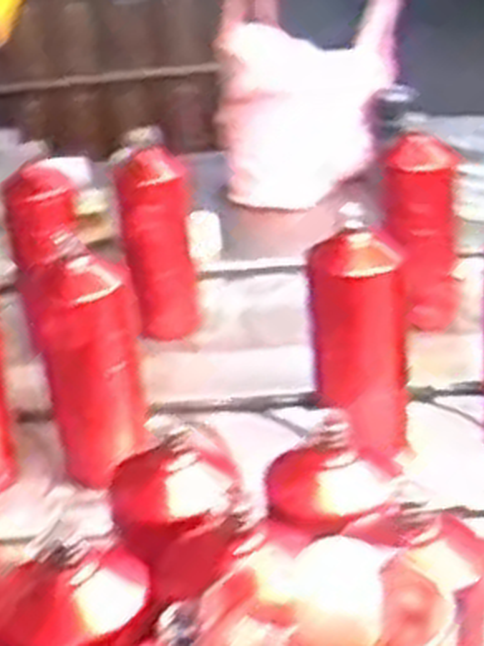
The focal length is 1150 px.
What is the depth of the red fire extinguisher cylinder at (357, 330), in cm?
93.9
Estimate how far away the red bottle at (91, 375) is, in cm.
92.8
